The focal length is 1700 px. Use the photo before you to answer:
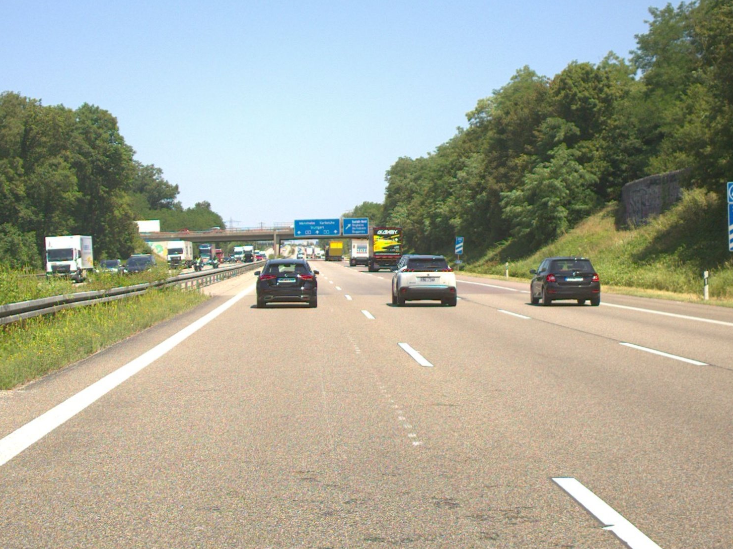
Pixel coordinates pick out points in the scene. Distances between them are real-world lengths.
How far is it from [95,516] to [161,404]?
7.39 meters

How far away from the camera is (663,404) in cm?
1741

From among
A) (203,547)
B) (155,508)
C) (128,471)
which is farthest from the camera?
(128,471)

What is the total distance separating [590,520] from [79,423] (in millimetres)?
6529

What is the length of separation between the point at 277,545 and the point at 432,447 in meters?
4.63

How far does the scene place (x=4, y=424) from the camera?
15066 millimetres

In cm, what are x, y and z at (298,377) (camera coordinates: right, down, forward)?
(-83, 126, 2097)

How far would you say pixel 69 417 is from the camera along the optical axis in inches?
619

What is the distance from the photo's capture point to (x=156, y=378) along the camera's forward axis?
815 inches

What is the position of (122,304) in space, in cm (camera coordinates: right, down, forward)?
(-560, 68, 3898)

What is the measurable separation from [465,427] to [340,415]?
1606mm

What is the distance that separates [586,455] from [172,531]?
453cm

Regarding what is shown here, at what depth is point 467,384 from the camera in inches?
787

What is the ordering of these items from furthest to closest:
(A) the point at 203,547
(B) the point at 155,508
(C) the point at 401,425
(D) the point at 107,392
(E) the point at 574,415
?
(D) the point at 107,392 → (E) the point at 574,415 → (C) the point at 401,425 → (B) the point at 155,508 → (A) the point at 203,547

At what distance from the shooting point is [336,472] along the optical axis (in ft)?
38.8

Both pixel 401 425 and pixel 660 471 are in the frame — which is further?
pixel 401 425

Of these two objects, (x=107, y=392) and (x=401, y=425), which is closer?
(x=401, y=425)

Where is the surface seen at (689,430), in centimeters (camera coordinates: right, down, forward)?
(278, 134, 1477)

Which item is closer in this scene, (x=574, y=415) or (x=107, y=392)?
(x=574, y=415)

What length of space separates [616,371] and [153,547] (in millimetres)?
13860

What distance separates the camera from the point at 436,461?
1253 cm

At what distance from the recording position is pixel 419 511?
1010 centimetres

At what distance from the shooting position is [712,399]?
1804 centimetres
